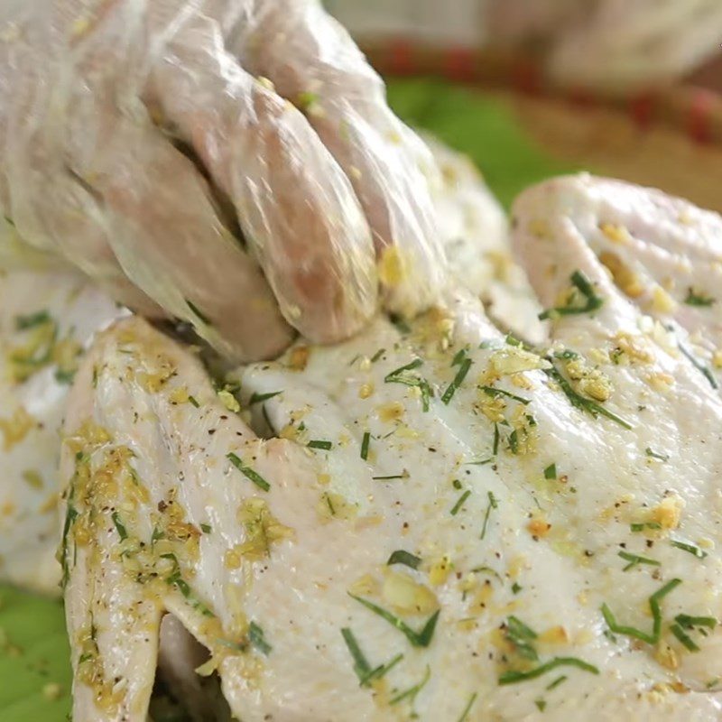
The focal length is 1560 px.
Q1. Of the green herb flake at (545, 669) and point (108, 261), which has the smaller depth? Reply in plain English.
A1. The green herb flake at (545, 669), I think.

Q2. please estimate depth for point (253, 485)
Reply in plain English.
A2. That's 14.0 in.

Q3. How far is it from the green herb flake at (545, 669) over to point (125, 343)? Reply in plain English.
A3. Approximately 5.3 in.

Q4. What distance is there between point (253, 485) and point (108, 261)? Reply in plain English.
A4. Roughly 2.9 in.

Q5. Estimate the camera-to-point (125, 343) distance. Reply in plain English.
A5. 15.5 in from the camera.

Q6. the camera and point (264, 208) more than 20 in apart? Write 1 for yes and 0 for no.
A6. 0

